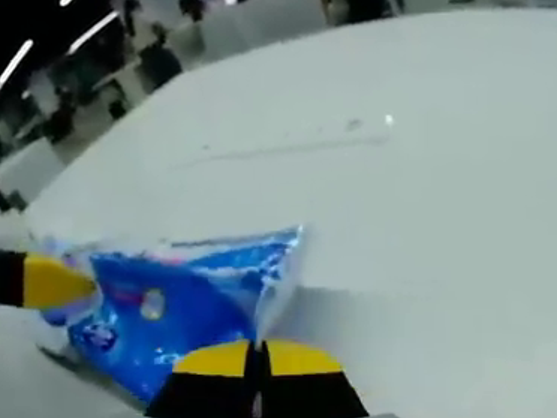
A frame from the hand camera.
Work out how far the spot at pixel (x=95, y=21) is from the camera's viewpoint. 3.405 m
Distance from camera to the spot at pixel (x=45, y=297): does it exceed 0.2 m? No
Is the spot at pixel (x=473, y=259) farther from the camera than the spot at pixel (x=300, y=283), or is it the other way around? The spot at pixel (x=300, y=283)
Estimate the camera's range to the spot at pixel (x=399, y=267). 0.181 m
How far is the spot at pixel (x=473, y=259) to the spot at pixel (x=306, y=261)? 0.110 m
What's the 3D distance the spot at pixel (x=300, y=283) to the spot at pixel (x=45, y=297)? 0.151 m
